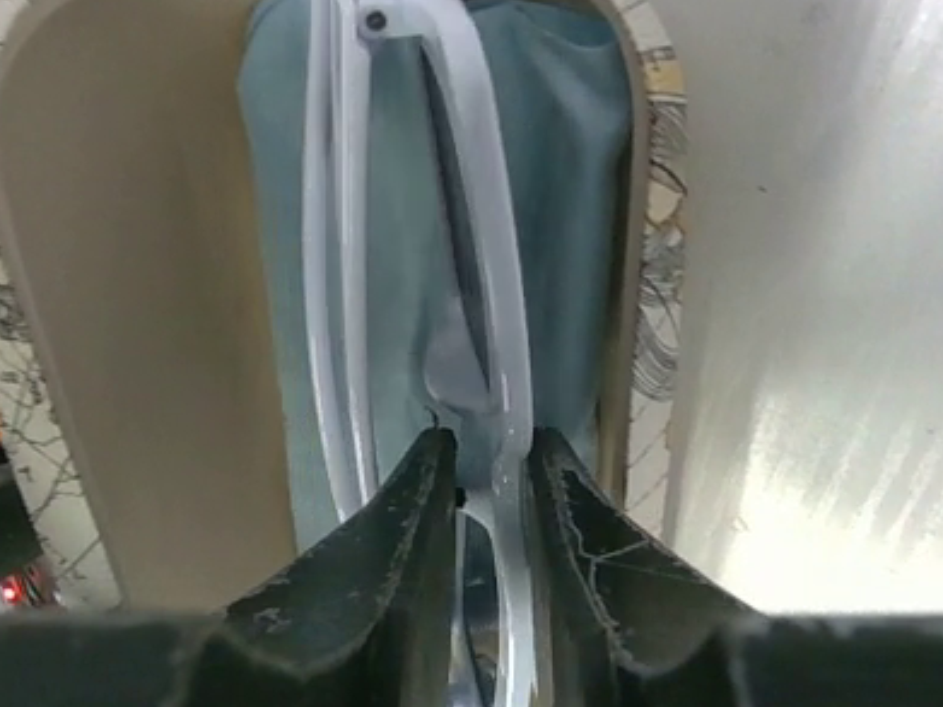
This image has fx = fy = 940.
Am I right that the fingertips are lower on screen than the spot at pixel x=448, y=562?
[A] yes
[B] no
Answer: B
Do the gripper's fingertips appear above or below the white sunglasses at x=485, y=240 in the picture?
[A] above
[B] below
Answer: B
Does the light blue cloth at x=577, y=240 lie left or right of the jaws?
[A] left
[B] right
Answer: B
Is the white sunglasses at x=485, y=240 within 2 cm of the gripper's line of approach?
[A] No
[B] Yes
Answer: A
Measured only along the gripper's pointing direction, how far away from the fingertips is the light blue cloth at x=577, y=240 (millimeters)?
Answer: 5 mm
